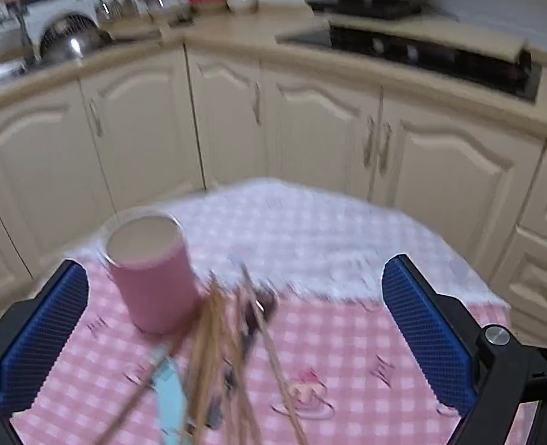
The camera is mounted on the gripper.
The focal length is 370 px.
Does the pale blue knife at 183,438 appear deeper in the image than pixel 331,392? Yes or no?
No

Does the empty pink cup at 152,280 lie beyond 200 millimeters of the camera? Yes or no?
Yes

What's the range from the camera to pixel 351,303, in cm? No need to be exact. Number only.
39

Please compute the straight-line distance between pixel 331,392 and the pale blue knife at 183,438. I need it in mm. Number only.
137

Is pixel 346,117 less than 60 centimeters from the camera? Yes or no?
No

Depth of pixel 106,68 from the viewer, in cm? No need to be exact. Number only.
104

